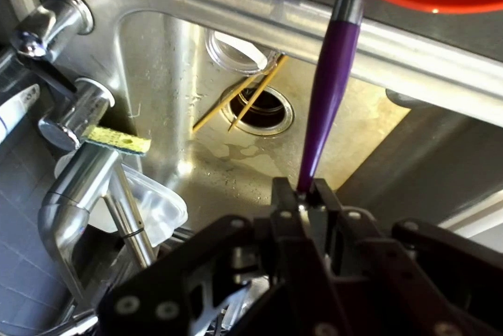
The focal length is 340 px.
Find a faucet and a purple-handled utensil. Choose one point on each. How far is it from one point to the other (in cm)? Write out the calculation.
Faucet: at (67, 205), depth: about 39.6 cm
Purple-handled utensil: at (333, 76), depth: about 13.0 cm
Offset in the image plane: about 24.7 cm
Depth offset = 39.6 - 13.0 = 26.6 cm
Total distance = sqrt(offset in the image plane^2 + depth offset^2) = sqrt(24.7^2 + 26.6^2) = 36.3 cm
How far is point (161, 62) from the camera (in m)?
0.43
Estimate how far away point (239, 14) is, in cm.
24.2
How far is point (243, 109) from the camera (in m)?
0.56
